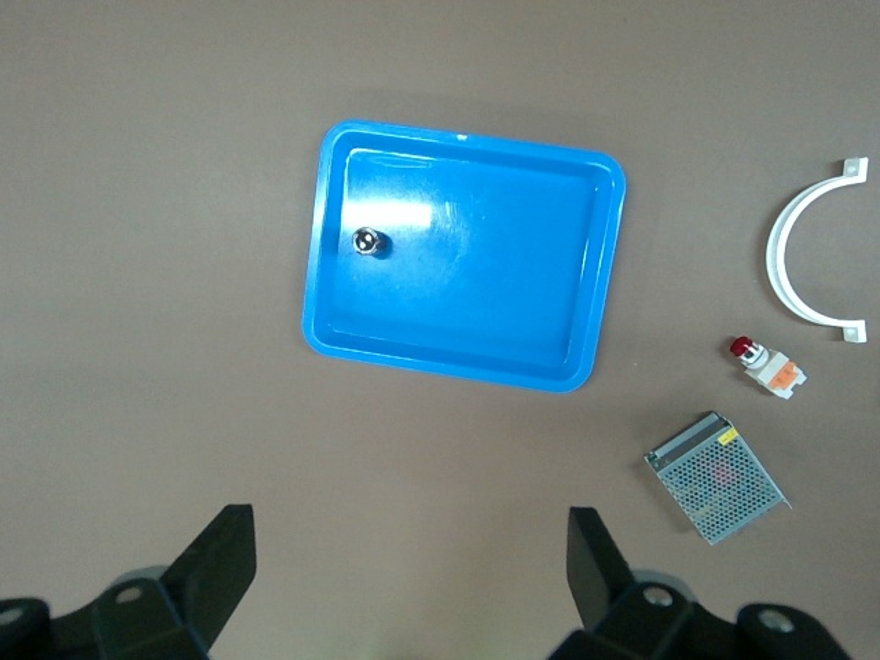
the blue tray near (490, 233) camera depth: 60.9 centimeters
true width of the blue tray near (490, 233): 33.3 centimeters
